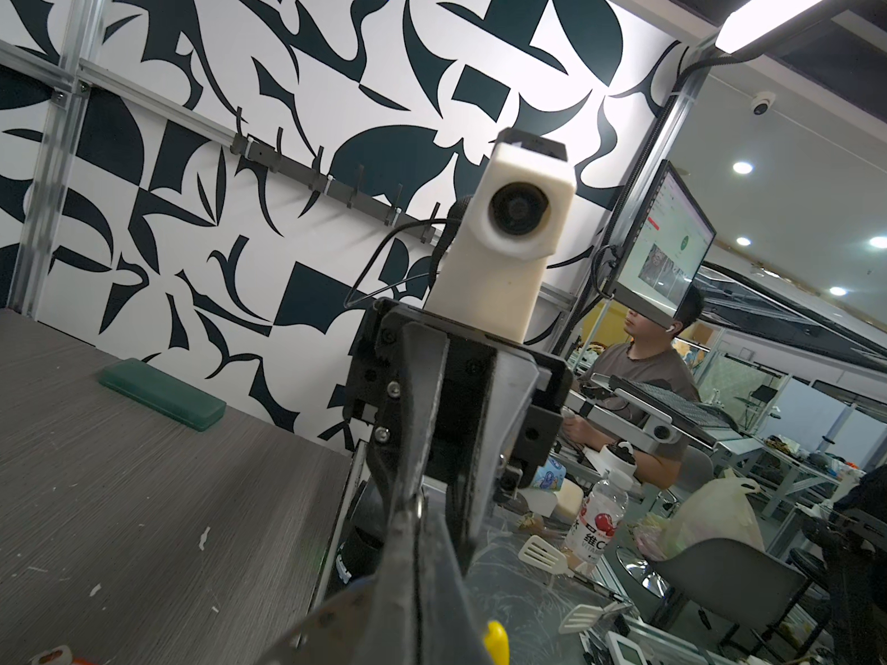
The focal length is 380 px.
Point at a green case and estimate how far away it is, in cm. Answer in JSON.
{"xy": [135, 380], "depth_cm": 64.0}
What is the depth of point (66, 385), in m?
0.60
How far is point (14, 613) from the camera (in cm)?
33.4
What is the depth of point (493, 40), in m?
0.69
